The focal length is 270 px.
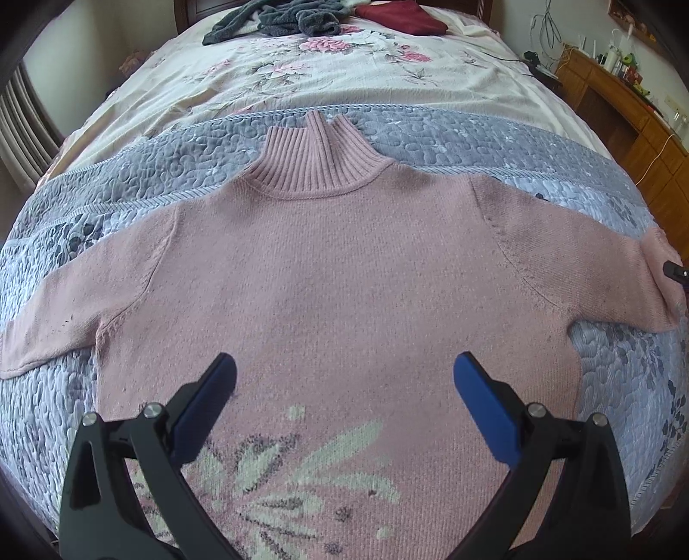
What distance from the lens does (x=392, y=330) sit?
0.660 ft

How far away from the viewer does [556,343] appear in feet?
0.553

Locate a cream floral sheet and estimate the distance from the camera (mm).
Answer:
(344, 73), 435 mm

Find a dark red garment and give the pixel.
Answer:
(400, 15)

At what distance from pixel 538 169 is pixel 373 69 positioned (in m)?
0.413

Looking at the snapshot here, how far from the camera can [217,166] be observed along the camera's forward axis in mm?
319

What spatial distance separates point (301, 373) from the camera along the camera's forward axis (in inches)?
7.40

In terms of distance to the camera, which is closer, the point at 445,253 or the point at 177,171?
the point at 445,253

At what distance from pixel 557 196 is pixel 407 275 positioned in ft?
0.859

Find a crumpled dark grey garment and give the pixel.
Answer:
[280,21]

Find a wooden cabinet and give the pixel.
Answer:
[624,112]

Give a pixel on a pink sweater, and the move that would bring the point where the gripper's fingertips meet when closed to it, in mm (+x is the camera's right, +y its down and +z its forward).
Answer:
(336, 267), offset (-8, -49, 101)

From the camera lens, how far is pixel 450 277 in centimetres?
21.7

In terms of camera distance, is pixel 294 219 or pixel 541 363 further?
pixel 294 219

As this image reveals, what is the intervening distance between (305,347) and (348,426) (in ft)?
0.224

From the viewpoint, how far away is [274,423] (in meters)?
0.169

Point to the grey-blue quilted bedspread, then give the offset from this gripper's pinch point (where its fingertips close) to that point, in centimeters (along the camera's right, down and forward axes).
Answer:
[128, 181], offset (-33.5, -19.3, 15.2)

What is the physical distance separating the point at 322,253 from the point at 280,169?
0.439ft

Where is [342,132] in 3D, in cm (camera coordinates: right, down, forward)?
(-0.4, -21.0, 32.5)

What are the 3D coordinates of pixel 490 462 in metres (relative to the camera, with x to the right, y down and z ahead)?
(0.109, 0.134, 0.143)

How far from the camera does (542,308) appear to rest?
187 mm

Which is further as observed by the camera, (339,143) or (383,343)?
(339,143)

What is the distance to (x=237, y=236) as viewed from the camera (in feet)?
0.836
